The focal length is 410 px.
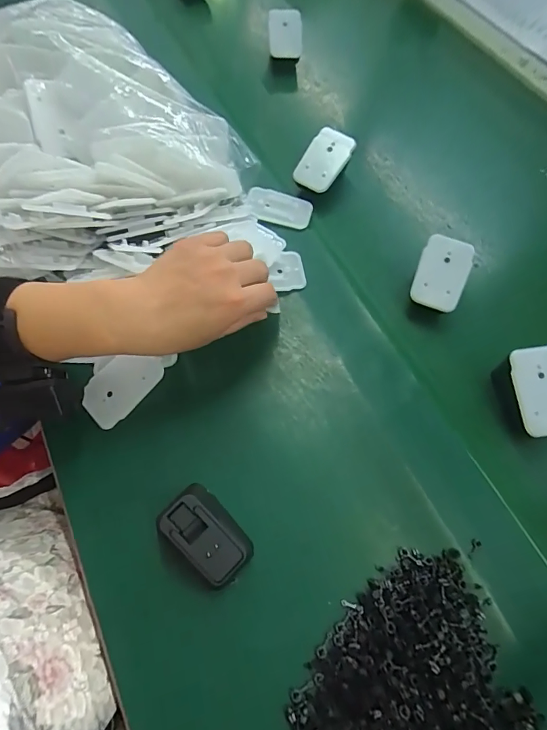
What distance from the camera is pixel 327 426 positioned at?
1.104 ft

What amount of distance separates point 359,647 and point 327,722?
0.046 metres

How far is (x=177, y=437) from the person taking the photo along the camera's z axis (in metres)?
0.335

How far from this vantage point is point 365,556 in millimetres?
320

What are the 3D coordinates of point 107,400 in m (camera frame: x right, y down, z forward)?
(-0.136, 0.029, 0.332)

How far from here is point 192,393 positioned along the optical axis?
13.37 inches

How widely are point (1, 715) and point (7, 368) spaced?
0.640 ft

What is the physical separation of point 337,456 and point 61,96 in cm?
39.6

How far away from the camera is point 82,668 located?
0.276 meters

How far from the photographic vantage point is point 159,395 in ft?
1.097

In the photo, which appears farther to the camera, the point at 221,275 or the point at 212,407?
the point at 212,407

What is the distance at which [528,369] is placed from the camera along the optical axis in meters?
0.318

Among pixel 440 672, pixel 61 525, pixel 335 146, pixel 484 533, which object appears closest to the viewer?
pixel 440 672

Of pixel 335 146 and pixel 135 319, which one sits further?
pixel 335 146

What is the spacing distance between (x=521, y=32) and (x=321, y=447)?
659 millimetres

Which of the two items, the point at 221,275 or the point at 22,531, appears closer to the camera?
the point at 221,275

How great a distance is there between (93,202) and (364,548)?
369mm

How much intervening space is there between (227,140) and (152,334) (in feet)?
0.718

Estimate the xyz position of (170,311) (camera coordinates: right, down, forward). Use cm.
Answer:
(-6.9, -3.6, 27.0)

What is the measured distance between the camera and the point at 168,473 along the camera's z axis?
1.094 feet

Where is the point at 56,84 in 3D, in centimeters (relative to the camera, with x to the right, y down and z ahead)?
(-18.9, -24.5, 35.3)

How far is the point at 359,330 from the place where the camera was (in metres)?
0.368

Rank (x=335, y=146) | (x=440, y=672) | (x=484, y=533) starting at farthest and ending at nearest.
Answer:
(x=335, y=146)
(x=484, y=533)
(x=440, y=672)
